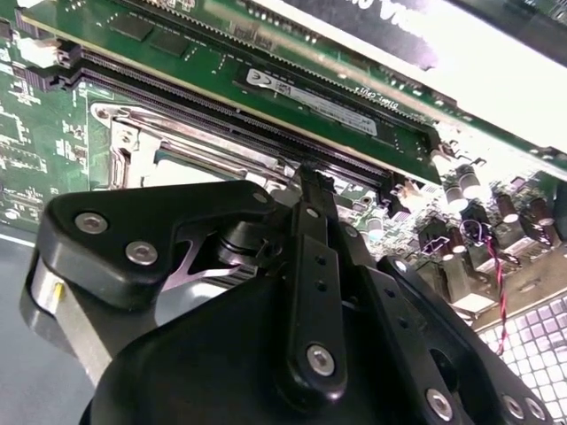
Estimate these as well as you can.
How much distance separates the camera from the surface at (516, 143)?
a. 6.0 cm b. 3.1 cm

a

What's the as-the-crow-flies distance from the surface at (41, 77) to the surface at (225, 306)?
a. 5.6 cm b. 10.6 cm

b

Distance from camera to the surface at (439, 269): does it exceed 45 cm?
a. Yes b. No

b

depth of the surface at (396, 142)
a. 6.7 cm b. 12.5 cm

b

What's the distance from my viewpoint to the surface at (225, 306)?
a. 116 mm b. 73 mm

b

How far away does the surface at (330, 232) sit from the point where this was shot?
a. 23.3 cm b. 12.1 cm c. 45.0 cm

b

